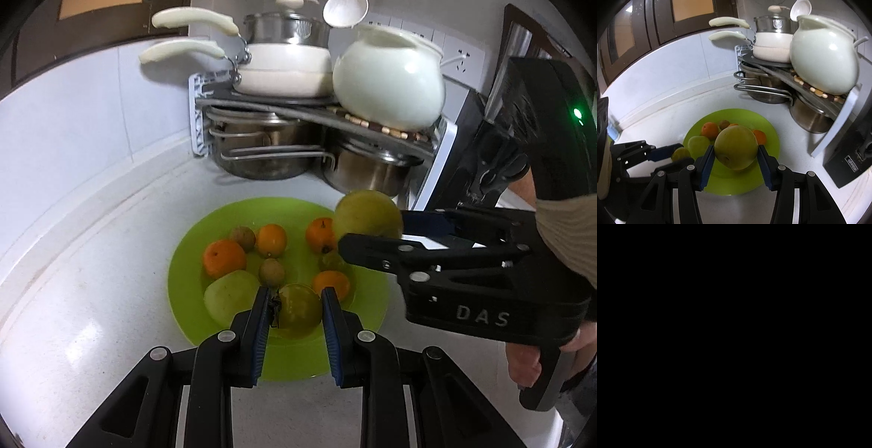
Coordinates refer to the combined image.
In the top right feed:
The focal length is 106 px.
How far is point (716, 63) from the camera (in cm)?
38.2
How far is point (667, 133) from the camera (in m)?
0.285
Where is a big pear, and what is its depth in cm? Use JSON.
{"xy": [735, 146], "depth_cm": 10.0}
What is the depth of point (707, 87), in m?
0.421
